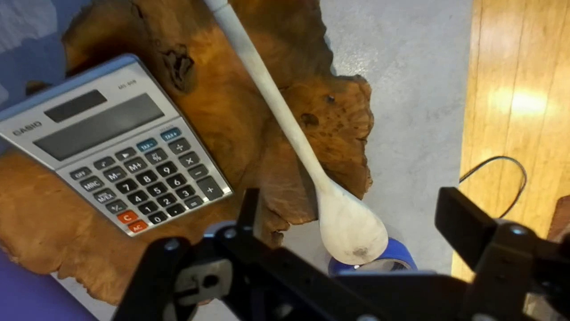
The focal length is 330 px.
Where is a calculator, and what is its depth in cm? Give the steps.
Location: (124, 147)
Edge pixels: (68, 185), (178, 110)
Span in the image = √((178 - 68)² + (185 - 110)²) = 133 px
Physical span ≈ 9.8 cm
Distance from the camera = focal length · physical span / span in the image = 330 · 9.8 / 133 = 24.3 cm
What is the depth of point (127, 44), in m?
0.195
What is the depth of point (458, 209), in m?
0.140
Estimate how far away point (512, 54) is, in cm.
109.8
